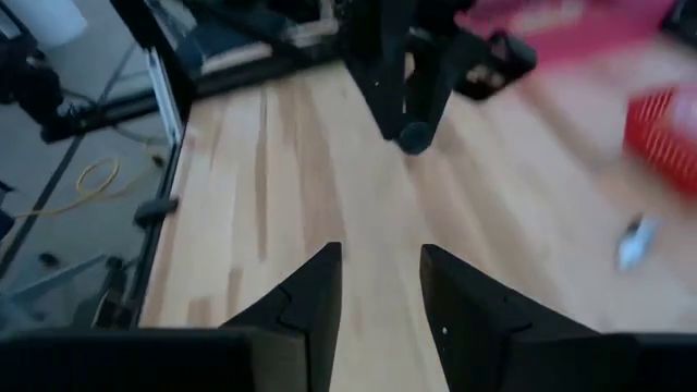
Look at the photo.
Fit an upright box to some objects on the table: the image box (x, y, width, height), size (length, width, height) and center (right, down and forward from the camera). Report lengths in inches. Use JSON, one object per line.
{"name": "small silver object", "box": [617, 216, 43, 55], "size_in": [2.6, 0.8, 0.7], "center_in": [10.2, 1.4, 12.2]}

